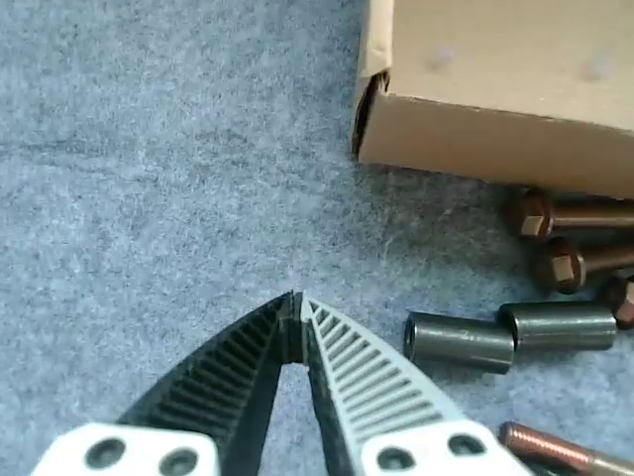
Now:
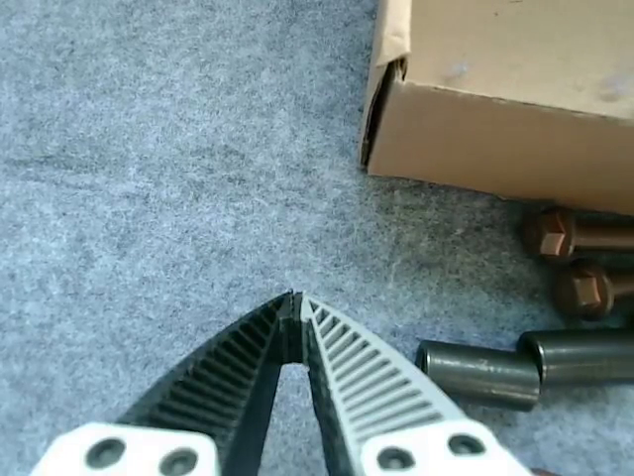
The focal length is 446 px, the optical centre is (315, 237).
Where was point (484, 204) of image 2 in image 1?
[473, 185]
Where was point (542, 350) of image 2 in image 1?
[517, 321]
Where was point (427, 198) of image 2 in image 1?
[419, 180]
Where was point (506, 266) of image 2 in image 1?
[490, 243]
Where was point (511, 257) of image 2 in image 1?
[495, 235]
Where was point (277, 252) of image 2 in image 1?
[279, 232]
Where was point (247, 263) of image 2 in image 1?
[251, 242]
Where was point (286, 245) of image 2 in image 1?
[288, 225]
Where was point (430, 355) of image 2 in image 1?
[417, 326]
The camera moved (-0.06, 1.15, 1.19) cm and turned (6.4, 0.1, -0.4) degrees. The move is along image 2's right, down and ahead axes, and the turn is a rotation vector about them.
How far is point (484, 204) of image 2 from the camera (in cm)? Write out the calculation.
Match in image 1: (473, 185)
Lens distortion: small
With the camera's turn undone = (473, 185) rotated by (-6.4, -0.1, 0.4) degrees = (471, 236)
Parallax in y = 236 - 204 = 32 px
Pixels from centre = 236 - 237 = -1 px
Depth = (focal length * move down - pixels from centre * move ahead) / parallax = (446 * 1.15 - (-1) * 1.19) / 32 = (512.9 - (-1.19)) / 32 = 514.09 / 32 = 16.1 cm
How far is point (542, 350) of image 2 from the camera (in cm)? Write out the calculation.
Match in image 1: (517, 321)
Lens distortion: small
With the camera's turn undone = (517, 321) rotated by (-6.4, -0.1, 0.4) degrees = (521, 375)
Parallax in y = 375 - 350 = 25 px
Pixels from centre = 375 - 237 = 138 px
Depth = (focal length * move down - pixels from centre * move ahead) / parallax = (446 * 1.15 - 138 * 1.19) / 25 = (512.9 - 164.22) / 25 = 348.68 / 25 = 13.9 cm
